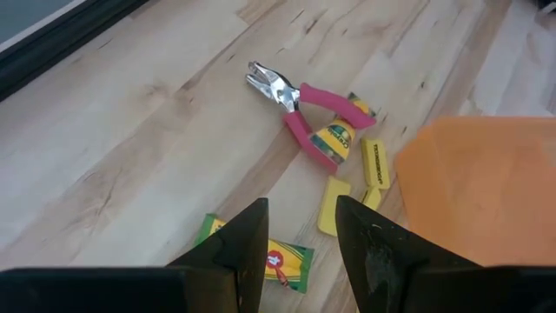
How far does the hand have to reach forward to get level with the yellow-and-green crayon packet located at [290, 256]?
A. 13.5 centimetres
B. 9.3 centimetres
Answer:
B.
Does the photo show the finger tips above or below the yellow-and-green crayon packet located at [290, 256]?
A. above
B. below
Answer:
A.
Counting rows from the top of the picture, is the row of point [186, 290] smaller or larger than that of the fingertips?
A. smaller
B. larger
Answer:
B.
